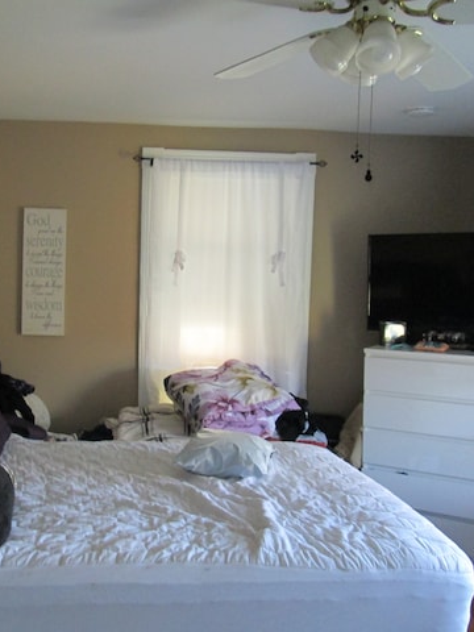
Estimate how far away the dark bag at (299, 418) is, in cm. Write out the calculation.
Endpoints: (295, 396), (295, 441)
Real span ≈ 24.5 cm
Span in pixels = 441 − 396 = 45 px
Focal length ≈ 580 px
Distance = focal length × real span / span in pixels = 580 × 24.5 / 45 = 315.8 cm
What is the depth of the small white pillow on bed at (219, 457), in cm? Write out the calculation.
Endpoints: (179, 451), (271, 461)
Real span ≈ 34.9 cm
Span in pixels = √((271 − 179)² + (461 − 451)²) = 93 px
Distance = focal length × real span / span in pixels = 580 × 34.9 / 93 = 217.7 cm
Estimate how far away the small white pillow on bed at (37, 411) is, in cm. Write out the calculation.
Endpoints: (32, 393), (48, 431)
Real span ≈ 23.9 cm
Span in pixels = √((48 − 32)² + (431 − 393)²) = 41 px
Distance = focal length × real span / span in pixels = 580 × 23.9 / 41 = 338.1 cm
